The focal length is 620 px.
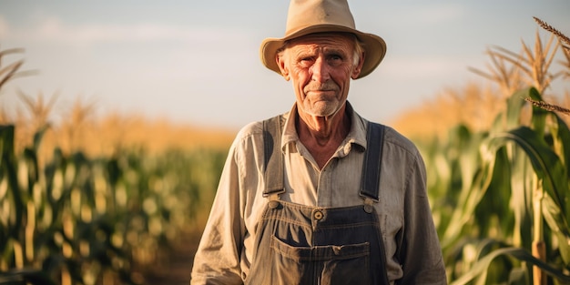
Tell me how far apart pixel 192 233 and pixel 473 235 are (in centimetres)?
1007

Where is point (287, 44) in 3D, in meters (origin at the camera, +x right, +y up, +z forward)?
(0.01, 0.38, 2.39)

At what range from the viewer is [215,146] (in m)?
29.7

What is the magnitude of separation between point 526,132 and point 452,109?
22.0 ft

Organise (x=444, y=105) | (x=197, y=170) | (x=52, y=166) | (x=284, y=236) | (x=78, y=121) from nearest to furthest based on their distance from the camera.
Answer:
(x=284, y=236) → (x=52, y=166) → (x=78, y=121) → (x=444, y=105) → (x=197, y=170)

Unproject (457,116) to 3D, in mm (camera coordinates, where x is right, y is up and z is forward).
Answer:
(2593, 397, 9328)

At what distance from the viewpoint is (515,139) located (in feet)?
10.4

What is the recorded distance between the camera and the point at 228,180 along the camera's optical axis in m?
2.30

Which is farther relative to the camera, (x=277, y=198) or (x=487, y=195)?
(x=487, y=195)

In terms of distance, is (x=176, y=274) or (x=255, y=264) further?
(x=176, y=274)

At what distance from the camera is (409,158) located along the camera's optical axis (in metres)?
2.30

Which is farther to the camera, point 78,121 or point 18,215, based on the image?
point 78,121

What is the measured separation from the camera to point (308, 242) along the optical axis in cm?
214

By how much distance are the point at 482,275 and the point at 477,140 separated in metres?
1.55

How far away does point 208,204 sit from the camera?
55.6ft

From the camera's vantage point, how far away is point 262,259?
7.20ft

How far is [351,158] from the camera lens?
2.26m

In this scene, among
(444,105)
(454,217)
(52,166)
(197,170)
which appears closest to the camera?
(454,217)

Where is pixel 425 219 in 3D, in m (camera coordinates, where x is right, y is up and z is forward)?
(0.52, -0.29, 2.31)

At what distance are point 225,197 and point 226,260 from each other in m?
0.24

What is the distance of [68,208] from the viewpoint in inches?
267

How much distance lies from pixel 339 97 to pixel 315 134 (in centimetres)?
17

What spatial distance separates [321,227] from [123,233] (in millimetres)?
6558
